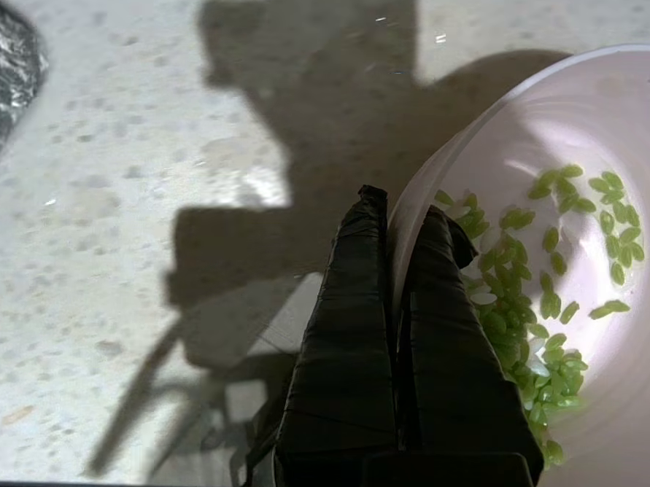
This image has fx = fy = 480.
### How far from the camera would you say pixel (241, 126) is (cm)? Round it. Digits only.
15

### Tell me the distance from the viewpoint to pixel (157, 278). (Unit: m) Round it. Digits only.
0.16

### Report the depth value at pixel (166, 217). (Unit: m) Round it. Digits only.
0.15

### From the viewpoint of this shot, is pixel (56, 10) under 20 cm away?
Yes

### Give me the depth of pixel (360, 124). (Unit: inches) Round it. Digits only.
6

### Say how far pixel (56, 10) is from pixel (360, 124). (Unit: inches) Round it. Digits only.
4

